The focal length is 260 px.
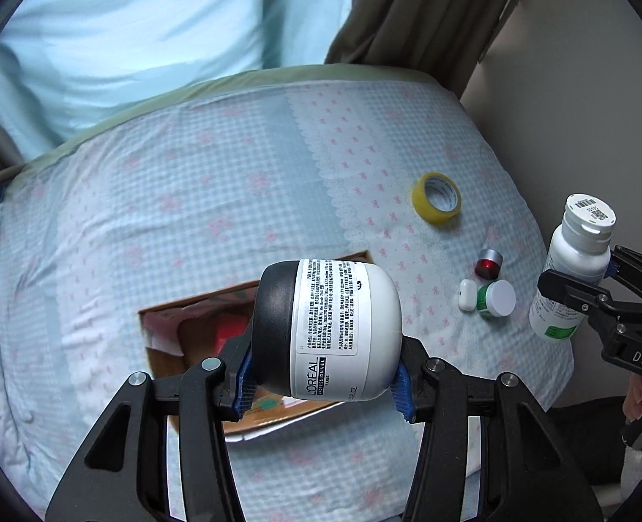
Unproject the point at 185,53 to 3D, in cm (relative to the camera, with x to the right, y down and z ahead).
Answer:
(-43.8, -65.3, 54.1)

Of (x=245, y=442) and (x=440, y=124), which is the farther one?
(x=440, y=124)

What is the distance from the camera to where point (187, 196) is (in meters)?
0.414

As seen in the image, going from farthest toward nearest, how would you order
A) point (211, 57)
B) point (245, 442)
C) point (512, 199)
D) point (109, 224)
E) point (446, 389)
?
point (211, 57) > point (512, 199) > point (109, 224) > point (245, 442) > point (446, 389)

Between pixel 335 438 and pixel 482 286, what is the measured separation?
0.389 meters

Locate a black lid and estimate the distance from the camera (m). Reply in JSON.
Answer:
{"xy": [274, 330], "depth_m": 0.073}

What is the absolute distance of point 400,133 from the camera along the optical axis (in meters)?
0.516

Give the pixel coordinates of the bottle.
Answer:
[576, 265]

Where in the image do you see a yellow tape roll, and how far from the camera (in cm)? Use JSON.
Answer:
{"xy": [436, 198], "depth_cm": 48.3}

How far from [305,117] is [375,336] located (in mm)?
533

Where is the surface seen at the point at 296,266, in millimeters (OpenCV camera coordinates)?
(-9, 2, 90)

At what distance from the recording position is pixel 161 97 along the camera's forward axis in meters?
0.471

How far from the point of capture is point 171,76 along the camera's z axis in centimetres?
60.9

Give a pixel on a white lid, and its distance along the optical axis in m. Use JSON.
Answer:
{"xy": [495, 299], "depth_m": 0.388}

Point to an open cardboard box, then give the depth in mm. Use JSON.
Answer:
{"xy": [164, 363], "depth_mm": 281}

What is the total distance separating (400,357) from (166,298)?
0.396 metres

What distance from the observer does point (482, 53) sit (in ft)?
1.686

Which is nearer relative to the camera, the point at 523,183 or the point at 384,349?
the point at 384,349

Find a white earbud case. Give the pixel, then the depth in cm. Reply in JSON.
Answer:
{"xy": [467, 296], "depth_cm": 42.2}

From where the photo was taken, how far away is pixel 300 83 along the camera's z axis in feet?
1.689

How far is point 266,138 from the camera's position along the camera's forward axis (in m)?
0.466

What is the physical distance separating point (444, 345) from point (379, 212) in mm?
267

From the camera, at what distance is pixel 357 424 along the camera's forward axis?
35.3 cm
